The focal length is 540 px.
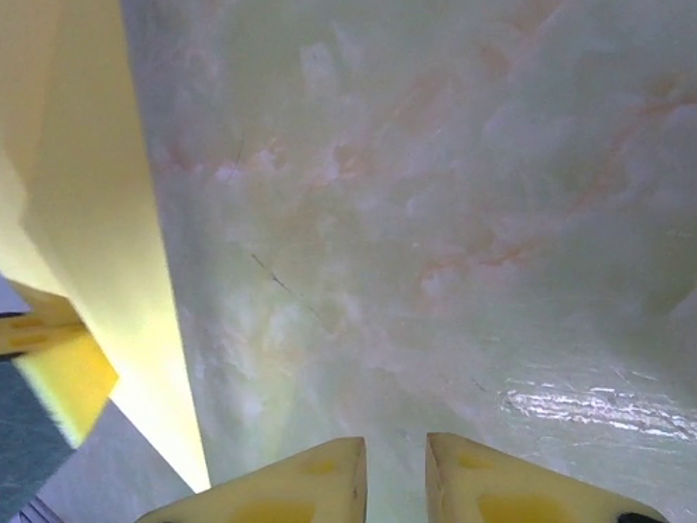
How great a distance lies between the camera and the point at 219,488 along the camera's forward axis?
0.247 ft

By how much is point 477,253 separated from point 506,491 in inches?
2.44

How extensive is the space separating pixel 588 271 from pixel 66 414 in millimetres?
155

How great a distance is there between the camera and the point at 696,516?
0.100 m

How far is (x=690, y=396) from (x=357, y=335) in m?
0.088

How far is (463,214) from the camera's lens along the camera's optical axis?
12.3cm

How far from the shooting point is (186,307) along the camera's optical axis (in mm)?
237

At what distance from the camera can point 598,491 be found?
0.068 m

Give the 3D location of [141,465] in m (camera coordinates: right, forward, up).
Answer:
(-0.120, 0.326, -0.119)

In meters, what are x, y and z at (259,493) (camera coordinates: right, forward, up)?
(-0.012, 0.074, -0.031)

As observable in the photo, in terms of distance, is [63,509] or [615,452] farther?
[63,509]

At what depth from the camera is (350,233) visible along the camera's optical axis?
0.152m

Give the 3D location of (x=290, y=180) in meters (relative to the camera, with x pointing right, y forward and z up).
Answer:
(-0.017, 0.166, 0.025)

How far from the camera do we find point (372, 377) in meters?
0.159

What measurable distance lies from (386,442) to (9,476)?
0.361 feet

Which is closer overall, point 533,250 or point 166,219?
point 533,250

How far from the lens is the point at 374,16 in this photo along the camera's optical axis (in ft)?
0.424

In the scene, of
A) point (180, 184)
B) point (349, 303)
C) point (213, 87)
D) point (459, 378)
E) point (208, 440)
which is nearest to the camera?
point (459, 378)

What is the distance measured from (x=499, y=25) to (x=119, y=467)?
0.356 meters

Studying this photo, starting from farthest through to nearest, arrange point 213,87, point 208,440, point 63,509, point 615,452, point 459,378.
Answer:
point 63,509, point 208,440, point 213,87, point 459,378, point 615,452

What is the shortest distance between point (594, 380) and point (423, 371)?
4.7cm

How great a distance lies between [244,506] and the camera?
0.238 feet

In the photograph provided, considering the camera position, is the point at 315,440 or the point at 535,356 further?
the point at 315,440
